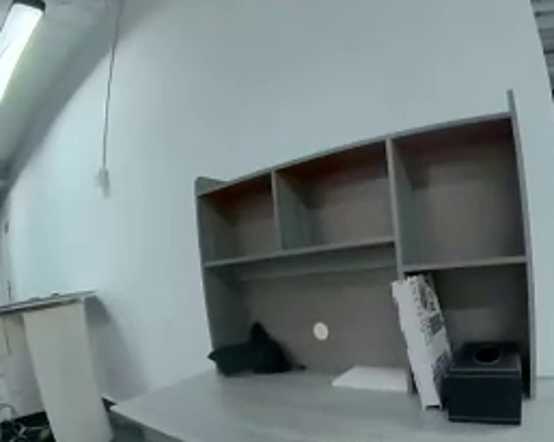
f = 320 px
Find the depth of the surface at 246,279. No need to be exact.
41 in

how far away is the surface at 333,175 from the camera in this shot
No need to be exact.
34 in

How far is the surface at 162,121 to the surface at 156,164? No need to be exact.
7 in

